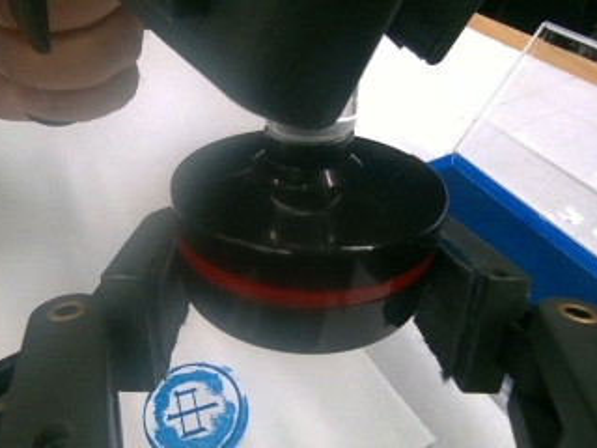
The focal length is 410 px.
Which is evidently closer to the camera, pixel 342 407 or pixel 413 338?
pixel 342 407

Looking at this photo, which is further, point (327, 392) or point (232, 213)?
point (327, 392)

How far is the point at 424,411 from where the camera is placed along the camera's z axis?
0.171 m

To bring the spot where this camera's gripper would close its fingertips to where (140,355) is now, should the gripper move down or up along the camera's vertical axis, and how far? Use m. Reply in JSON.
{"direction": "down", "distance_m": 0.017}

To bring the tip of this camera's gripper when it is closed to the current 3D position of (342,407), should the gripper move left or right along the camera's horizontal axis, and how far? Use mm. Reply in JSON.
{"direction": "right", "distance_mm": 19}

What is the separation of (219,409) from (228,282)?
0.110 metres

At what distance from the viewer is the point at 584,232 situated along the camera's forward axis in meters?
0.253

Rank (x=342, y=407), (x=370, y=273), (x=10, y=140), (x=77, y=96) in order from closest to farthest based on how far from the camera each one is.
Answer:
(x=370, y=273), (x=77, y=96), (x=342, y=407), (x=10, y=140)

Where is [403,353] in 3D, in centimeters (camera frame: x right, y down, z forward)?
(4.7, 5.9, 18.8)

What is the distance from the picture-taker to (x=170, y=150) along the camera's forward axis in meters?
0.277

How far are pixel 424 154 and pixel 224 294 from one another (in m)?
0.250

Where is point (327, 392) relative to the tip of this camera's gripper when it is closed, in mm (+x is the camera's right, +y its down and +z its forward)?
(13, 65, 59)

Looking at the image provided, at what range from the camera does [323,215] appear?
76 millimetres

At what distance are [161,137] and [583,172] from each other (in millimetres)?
296

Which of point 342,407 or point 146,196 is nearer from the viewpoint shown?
point 342,407

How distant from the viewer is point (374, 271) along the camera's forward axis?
7.3 centimetres

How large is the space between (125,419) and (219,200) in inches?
4.93

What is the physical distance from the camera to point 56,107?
13.0 centimetres

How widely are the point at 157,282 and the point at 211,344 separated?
118mm

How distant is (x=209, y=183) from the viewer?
0.271ft

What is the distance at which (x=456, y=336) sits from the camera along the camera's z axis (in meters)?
0.081

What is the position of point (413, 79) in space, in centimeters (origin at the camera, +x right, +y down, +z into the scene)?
(10.3, -13.1, 37.5)

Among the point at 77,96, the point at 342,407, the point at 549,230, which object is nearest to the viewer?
the point at 77,96

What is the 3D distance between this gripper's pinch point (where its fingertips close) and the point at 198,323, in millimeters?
97

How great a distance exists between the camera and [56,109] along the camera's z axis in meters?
0.131

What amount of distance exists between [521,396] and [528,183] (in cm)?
24.5

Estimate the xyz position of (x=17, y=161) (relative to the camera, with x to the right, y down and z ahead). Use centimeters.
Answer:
(-19.1, -4.3, 25.9)
